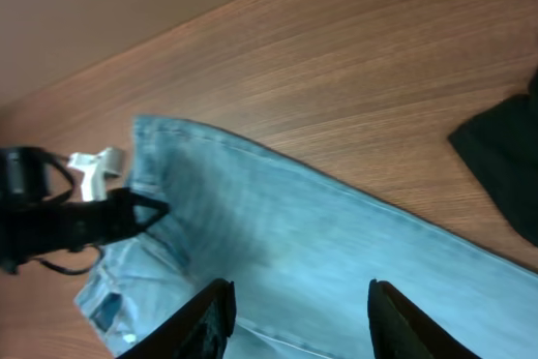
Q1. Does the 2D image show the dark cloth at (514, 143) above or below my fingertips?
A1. Above.

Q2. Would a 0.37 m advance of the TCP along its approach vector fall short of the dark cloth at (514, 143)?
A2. No.

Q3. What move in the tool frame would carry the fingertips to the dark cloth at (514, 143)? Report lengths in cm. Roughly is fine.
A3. Right by 22 cm, down by 4 cm, forward by 25 cm.

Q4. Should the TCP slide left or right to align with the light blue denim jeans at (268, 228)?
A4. Left.

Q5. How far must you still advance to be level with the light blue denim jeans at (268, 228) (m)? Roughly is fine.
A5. 0.31 m.

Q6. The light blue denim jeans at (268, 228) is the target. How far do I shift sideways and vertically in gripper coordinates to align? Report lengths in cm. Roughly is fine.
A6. Left by 5 cm, down by 19 cm.

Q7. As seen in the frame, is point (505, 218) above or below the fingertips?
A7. Above.

